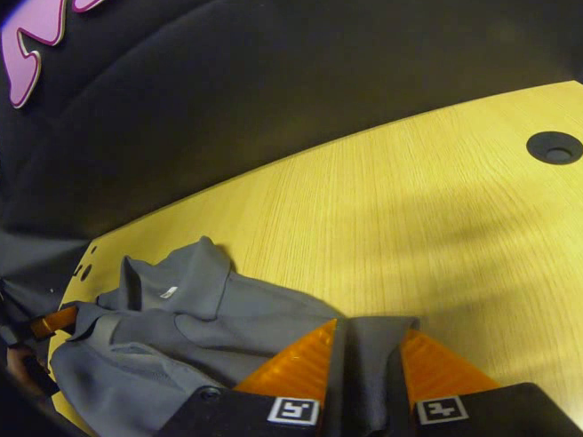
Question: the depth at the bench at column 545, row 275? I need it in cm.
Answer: Maybe 10.4 centimetres.

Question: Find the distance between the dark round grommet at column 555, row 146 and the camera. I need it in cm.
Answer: Approximately 14.6 centimetres.

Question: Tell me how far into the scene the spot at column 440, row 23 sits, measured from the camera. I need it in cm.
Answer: Depth: 17.6 centimetres.

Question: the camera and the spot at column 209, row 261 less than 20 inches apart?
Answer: Yes

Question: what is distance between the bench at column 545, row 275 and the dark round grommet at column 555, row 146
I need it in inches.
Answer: About 5.2 inches, straight-line.

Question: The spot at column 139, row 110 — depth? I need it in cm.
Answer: Roughly 27.7 centimetres.

